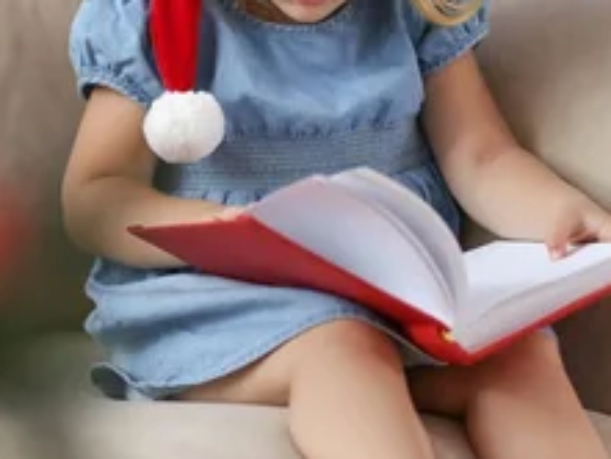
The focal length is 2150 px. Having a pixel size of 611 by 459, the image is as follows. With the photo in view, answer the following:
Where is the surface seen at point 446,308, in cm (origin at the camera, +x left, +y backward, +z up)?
(-9, -134, -5)

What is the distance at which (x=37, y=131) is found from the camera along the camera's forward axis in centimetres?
180

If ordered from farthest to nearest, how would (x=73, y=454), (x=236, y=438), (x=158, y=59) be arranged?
1. (x=158, y=59)
2. (x=236, y=438)
3. (x=73, y=454)

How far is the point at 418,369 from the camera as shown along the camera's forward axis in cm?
149

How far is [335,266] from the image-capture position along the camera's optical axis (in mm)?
1352

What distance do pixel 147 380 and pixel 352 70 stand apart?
0.32 metres

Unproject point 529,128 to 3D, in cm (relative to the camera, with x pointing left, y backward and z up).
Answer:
(-18, -169, 8)

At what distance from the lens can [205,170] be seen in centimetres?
167

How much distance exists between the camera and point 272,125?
166 cm

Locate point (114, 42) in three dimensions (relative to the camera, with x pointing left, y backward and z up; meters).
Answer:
(0.15, -1.66, 0.14)

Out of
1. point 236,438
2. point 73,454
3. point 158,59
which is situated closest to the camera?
point 73,454

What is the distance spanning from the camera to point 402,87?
1687 millimetres

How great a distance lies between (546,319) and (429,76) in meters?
0.37

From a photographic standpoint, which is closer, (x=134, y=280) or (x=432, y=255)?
(x=432, y=255)

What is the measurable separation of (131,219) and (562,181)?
1.08 ft

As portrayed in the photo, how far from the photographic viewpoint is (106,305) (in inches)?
61.7

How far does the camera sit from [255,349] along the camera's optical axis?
1464mm

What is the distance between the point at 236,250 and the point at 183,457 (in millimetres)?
180

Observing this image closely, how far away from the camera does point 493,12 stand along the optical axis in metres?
1.78

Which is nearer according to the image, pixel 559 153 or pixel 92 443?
pixel 92 443

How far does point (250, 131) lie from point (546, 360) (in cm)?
34

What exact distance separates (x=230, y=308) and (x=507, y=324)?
0.75 ft
